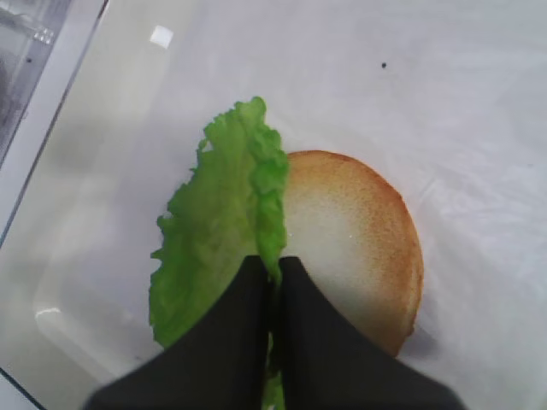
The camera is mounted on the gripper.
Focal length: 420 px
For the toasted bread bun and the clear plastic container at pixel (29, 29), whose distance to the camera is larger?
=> The clear plastic container.
